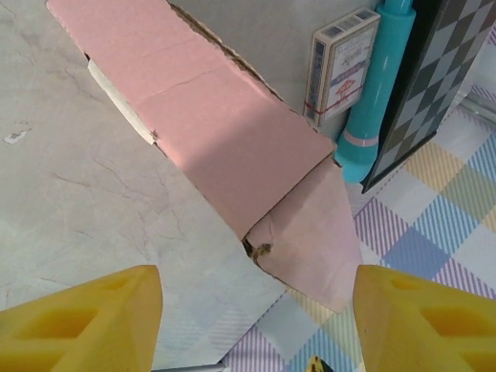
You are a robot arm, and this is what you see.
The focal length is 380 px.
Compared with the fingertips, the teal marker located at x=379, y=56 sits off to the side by 10.9 centimetres right.
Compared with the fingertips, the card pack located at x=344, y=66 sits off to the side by 7.2 centimetres right.
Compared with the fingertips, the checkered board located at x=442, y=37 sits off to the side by 17.4 centimetres right.
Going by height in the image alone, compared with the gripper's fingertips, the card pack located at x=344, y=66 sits higher.
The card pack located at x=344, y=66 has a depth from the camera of 30.2 centimetres.
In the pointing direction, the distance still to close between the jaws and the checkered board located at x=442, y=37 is 28.6 centimetres.
